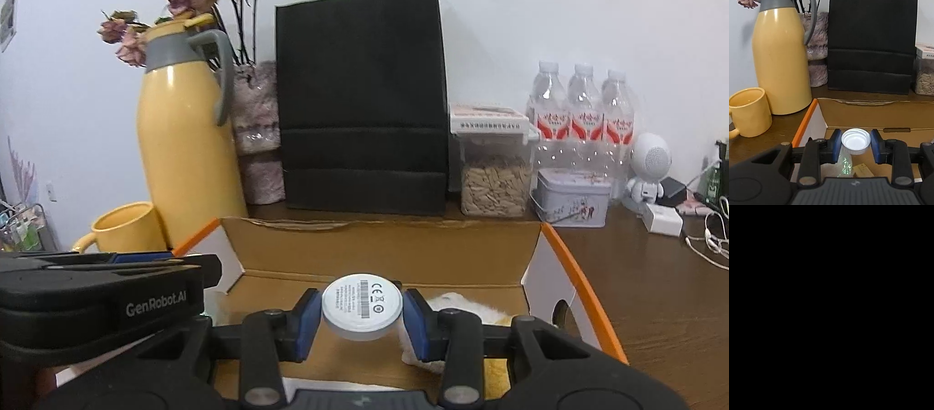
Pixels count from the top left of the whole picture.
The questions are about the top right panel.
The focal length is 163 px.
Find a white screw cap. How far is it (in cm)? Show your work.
Pixel: (856, 140)
Opposite edges: (856, 128), (856, 155)
Size in pixels = 155 - 128 = 27 px
Real size ≈ 2.3 cm
Distance = focal length · real size / size in pixels = 163 · 2.3 / 27 = 13.9 cm
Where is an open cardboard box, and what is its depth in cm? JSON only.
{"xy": [890, 106], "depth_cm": 30.0}
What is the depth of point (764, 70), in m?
0.317
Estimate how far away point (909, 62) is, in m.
0.434
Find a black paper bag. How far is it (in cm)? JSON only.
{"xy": [871, 38], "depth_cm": 42.8}
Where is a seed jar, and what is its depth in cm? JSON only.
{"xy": [931, 77], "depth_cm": 43.8}
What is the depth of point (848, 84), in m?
0.483
